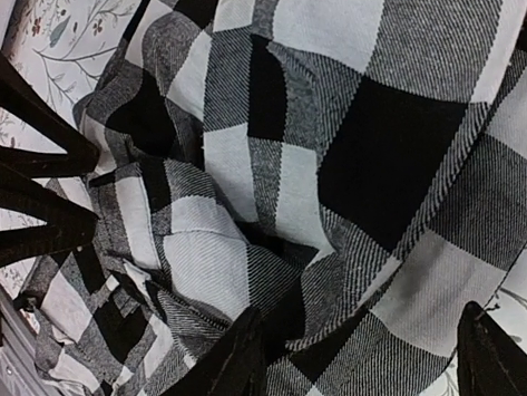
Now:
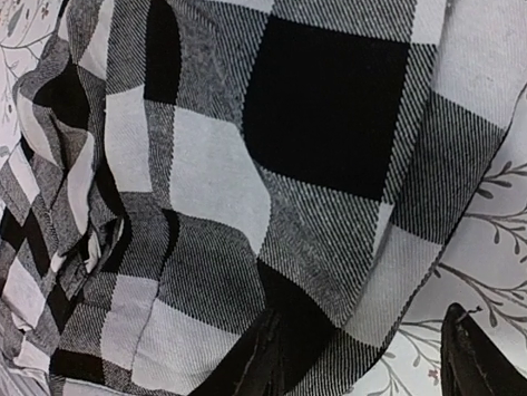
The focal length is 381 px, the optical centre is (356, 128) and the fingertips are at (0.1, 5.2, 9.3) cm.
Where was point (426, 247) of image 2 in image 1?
[496, 273]
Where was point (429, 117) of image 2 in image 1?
[509, 171]
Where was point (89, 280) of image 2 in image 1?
[150, 299]
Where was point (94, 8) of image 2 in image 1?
[184, 43]
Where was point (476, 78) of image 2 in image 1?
out of view
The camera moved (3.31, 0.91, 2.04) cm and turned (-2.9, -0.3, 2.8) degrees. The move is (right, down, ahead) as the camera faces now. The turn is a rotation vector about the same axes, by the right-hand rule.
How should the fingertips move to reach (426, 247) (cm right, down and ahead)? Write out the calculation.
In image 1: (496, 273)
Lens distortion: too large to triangulate
Depth: about 10.2 cm
Right of the camera: about 2.0 cm
Down from the camera: about 3.3 cm
From the fingertips = (right, down, depth) - fingertips = (2.0, 3.3, 10.2) - (0.1, 5.2, 9.3) = (1.9, -1.9, 0.9) cm
Between the fingers? no
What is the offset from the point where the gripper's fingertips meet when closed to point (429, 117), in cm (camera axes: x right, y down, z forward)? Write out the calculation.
In image 1: (509, 171)
Lens distortion: too large to triangulate
Depth: about 9.9 cm
Right of the camera = (x - centre x) * depth / focal length = (429 - 356) * 9.9 / 381 = 1.9 cm
Down from the camera = (y - centre y) * depth / focal length = (117 - 128) * 9.9 / 381 = -0.3 cm
From the fingertips = (right, down, depth) - fingertips = (1.9, -0.3, 9.9) - (0.1, 5.2, 9.3) = (1.8, -5.5, 0.6) cm
Between the fingers? no
